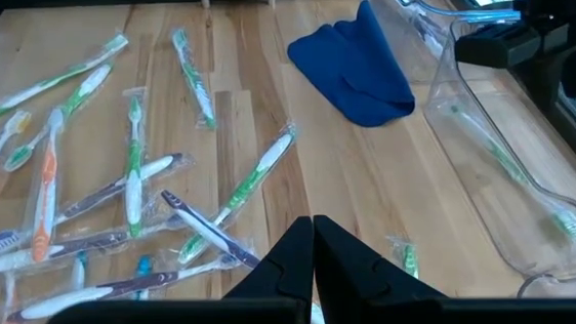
- Please tell me whether point (121, 155) or point (243, 44) is farther from the camera.
- point (243, 44)
- Of point (513, 111) and point (90, 282), which sits deeper in the scene?
- point (513, 111)
- What distance separates point (121, 155) from point (201, 217) in cm? No need to be exact. Spell it out.
- thirteen centimetres
- Tell which is farther away: point (201, 217) or point (417, 138).
- point (417, 138)
- What is the true 3D distance from point (513, 111) to point (90, 282) in cm? No need to be exact. Spell it out.
- fifty centimetres
- In this picture, how far from the camera is point (322, 152) in cm? No need to be exact. Spell it out.
- thirty-six centimetres
- need distance point (322, 152) to point (243, 44)
In cm, please. No need to be exact. Spell it out.
- twenty-two centimetres
